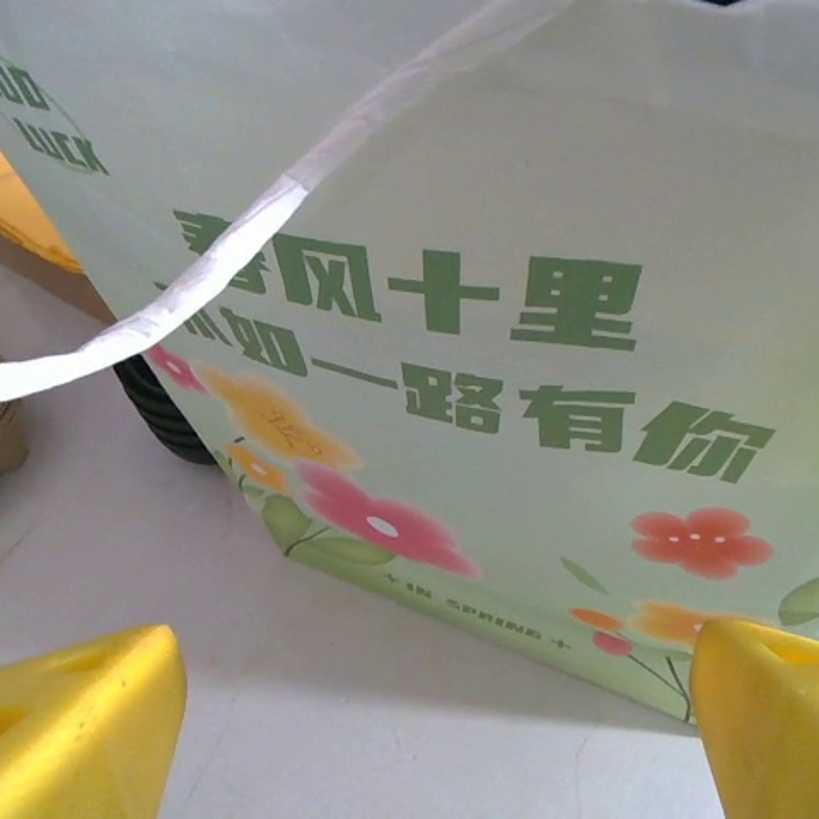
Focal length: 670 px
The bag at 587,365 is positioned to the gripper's right.
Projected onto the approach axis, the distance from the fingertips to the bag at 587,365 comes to 0.04m.
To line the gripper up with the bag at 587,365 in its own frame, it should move 0.03m to the right and 0.03m up.
